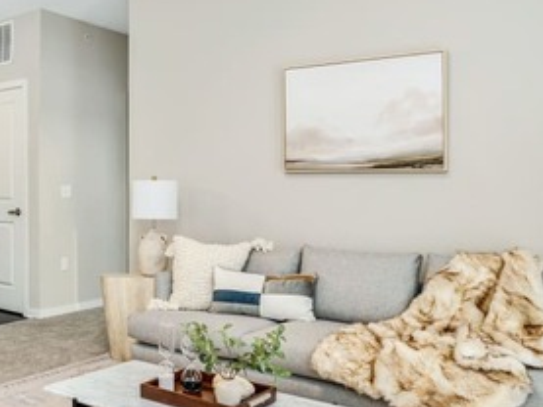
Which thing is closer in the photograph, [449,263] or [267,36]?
[449,263]

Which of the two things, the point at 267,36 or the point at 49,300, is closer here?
the point at 267,36

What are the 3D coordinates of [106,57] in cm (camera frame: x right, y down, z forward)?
(-168, -149, 618)

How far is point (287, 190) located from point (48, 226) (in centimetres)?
248

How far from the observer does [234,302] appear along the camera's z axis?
12.5 feet

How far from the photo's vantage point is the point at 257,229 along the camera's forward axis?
4.42 m

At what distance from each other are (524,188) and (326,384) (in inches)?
59.5

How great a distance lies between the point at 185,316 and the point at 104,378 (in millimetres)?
1286

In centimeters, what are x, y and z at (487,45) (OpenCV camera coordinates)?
(113, -86, 377)

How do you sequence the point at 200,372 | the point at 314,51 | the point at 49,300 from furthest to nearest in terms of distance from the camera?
the point at 49,300
the point at 314,51
the point at 200,372

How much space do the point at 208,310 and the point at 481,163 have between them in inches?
69.8

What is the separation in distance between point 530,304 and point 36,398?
2557 millimetres

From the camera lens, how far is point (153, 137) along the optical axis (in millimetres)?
4849

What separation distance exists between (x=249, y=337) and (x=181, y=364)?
0.97m

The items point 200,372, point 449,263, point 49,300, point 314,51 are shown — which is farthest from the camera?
point 49,300

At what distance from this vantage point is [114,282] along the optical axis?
13.8 feet

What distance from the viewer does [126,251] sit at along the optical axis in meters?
6.46

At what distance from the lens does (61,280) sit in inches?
224

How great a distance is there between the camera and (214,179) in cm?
460

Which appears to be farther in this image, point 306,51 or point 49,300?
point 49,300

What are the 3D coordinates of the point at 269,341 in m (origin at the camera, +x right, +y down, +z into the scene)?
(-0.02, 0.53, 2.44)

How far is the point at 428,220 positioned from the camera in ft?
12.8

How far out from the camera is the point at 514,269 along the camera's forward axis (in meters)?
3.33
